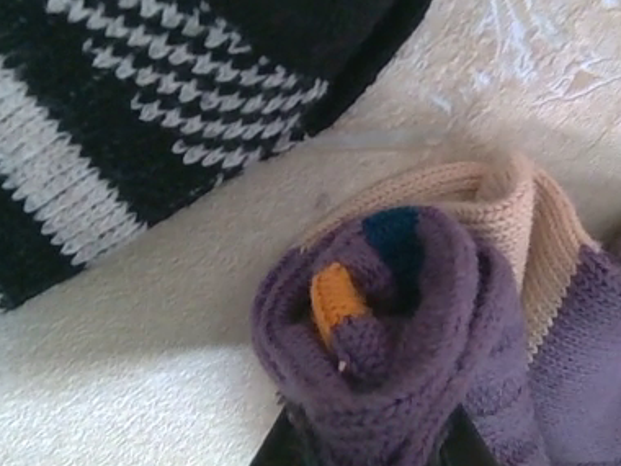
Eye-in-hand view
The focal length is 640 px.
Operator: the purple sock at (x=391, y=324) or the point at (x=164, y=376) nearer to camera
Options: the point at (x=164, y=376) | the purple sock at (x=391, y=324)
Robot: the purple sock at (x=391, y=324)
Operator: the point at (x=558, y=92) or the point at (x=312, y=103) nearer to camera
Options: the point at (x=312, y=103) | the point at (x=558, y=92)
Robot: the point at (x=312, y=103)
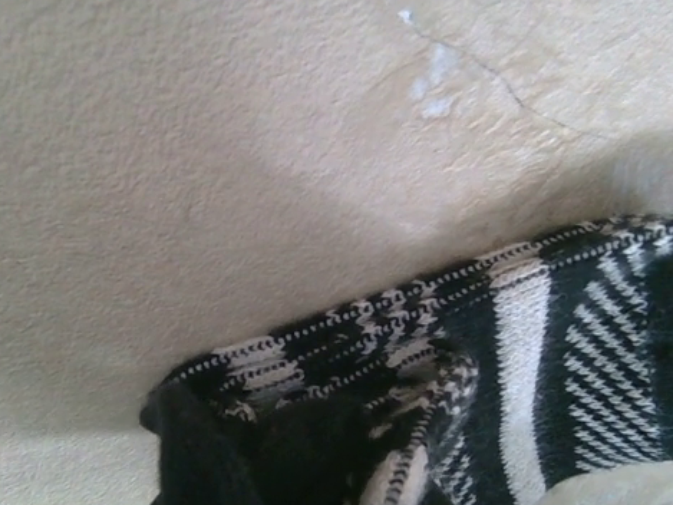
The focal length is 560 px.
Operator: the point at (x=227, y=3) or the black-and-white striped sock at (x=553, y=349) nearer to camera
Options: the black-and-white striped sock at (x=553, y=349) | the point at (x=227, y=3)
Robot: the point at (x=227, y=3)
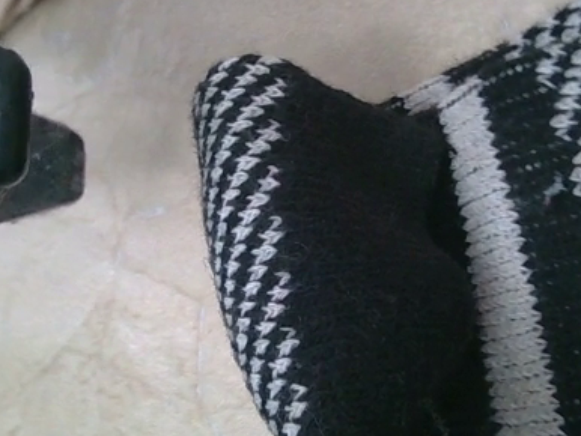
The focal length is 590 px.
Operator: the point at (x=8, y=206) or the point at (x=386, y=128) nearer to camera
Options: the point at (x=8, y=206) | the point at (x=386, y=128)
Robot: the point at (x=386, y=128)
